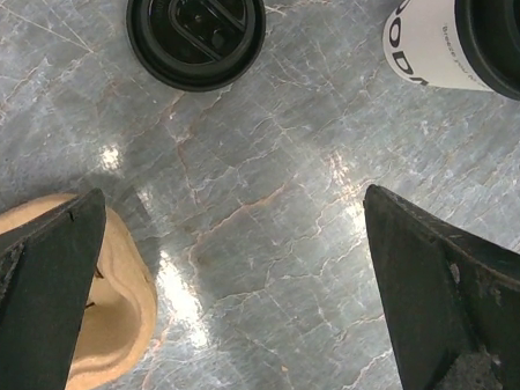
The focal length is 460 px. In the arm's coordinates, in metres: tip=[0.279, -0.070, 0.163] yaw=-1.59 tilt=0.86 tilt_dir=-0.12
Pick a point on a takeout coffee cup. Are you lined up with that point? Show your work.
Takeout coffee cup: at (505, 23)
Spot straight below the gripper: (209, 161)
Offset right in the image ≈ 0.123 m
Offset up in the image ≈ 0.067 m
Image right, in the arm's axes = (cos(yaw), sin(yaw)) = (cos(-1.59), sin(-1.59)) = (-0.019, -1.000)
Image up, in the arm's axes = (-sin(yaw), cos(yaw)) = (1.000, -0.019)
Move = offset right * image right + offset up * image up = 0.123 * (-0.019, -1.000) + 0.067 * (1.000, -0.019) = (0.065, -0.124) m
New position = tip + move = (0.279, -0.070) + (0.065, -0.124) = (0.344, -0.194) m
Distance to move = sqrt(0.065^2 + (-0.124)^2) = 0.140 m
Lined up (within 0.02 m)? 0.140 >= 0.02, so no
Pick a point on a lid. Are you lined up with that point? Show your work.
Lid: at (194, 10)
Spot straight below the gripper: (209, 161)
Offset right in the image ≈ -0.010 m
Offset up in the image ≈ 0.095 m
Image right, in the arm's axes = (cos(yaw), sin(yaw)) = (cos(-1.59), sin(-1.59)) = (-0.019, -1.000)
Image up, in the arm's axes = (-sin(yaw), cos(yaw)) = (1.000, -0.019)
Move = offset right * image right + offset up * image up = -0.010 * (-0.019, -1.000) + 0.095 * (1.000, -0.019) = (0.095, 0.008) m
New position = tip + move = (0.279, -0.070) + (0.095, 0.008) = (0.374, -0.062) m
Distance to move = sqrt(0.095^2 + 0.008^2) = 0.095 m
Lined up (within 0.02 m)? 0.095 >= 0.02, so no
